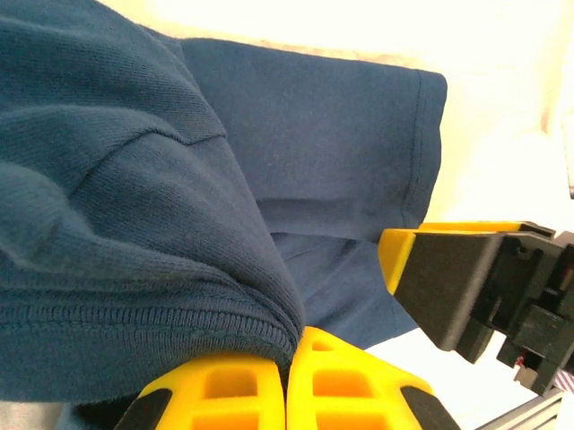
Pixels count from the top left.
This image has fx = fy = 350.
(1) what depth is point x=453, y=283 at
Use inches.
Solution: 6.3in
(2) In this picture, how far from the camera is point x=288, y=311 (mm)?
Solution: 82mm
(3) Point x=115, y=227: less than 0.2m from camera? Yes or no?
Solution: yes
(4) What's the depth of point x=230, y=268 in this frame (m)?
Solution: 0.079m
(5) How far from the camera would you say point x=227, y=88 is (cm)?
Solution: 17.3cm
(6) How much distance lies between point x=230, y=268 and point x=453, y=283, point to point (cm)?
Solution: 12.1cm
